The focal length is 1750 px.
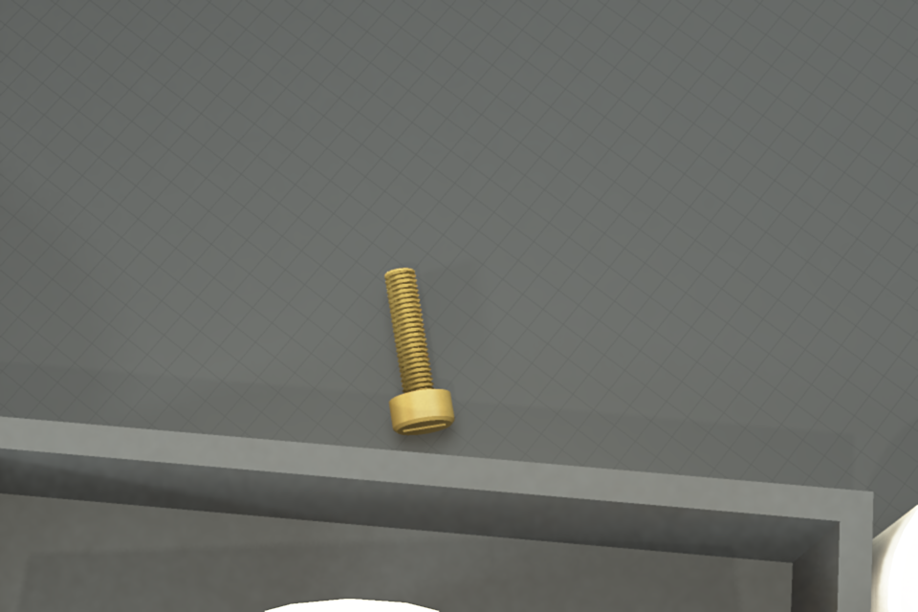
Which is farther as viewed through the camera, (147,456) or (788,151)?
(788,151)

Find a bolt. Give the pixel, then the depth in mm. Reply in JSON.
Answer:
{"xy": [413, 362], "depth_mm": 531}

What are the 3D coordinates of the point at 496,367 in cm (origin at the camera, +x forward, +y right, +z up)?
(54.5, 1.2, -1.9)

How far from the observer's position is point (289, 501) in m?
0.500

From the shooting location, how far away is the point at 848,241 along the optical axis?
0.556 meters

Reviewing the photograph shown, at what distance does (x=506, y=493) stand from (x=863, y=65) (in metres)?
0.209

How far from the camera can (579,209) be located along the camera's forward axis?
56.0 cm

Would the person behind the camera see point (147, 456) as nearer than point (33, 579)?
Yes

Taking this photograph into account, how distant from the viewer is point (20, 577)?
525 mm

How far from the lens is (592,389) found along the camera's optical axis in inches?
21.36

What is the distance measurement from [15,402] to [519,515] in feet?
0.546

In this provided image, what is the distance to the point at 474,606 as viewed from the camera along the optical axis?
20.49 inches

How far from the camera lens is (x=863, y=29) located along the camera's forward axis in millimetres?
577

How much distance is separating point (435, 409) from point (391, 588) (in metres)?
0.055

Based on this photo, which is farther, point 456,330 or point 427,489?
point 456,330

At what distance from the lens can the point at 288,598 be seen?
0.522 m

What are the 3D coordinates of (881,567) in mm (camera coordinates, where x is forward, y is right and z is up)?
(455, 110, -68)

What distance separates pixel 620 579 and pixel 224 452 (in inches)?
5.23
